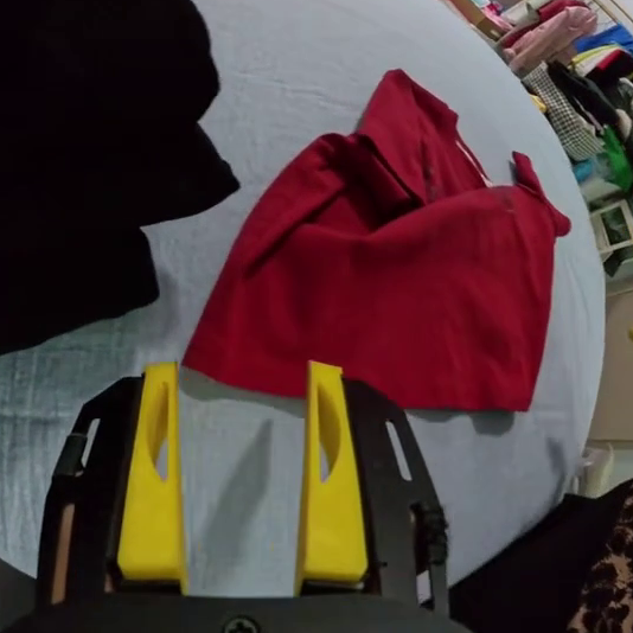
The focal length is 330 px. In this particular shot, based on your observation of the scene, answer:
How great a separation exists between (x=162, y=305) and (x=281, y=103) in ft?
0.674

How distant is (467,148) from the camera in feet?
1.231

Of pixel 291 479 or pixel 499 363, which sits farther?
pixel 499 363

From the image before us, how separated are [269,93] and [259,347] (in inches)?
8.81

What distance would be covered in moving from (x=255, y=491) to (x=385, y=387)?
114mm

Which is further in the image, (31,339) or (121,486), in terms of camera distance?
(31,339)

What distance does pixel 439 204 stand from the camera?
0.287 metres

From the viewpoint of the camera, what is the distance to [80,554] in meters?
0.046

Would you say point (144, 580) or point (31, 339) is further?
point (31, 339)

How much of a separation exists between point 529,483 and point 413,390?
0.224 meters

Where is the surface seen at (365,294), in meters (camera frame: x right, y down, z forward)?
(0.034, -0.015, 0.235)

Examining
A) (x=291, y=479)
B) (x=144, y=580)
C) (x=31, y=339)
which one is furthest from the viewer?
(x=291, y=479)

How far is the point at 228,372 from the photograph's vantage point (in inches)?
7.23

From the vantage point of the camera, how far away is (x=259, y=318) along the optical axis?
19.8 cm

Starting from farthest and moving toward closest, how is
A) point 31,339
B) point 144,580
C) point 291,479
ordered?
point 291,479, point 31,339, point 144,580

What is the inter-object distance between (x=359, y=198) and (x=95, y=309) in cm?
19.9

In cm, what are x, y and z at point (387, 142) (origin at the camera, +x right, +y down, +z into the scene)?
(6.7, -15.4, 28.5)

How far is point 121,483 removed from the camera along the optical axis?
0.208 feet

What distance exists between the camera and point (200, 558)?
5.99 inches

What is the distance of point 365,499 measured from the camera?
0.074 m

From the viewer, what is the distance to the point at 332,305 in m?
0.220

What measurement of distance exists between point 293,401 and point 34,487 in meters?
0.161

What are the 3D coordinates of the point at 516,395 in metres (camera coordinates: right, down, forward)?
(0.197, 0.067, 0.297)
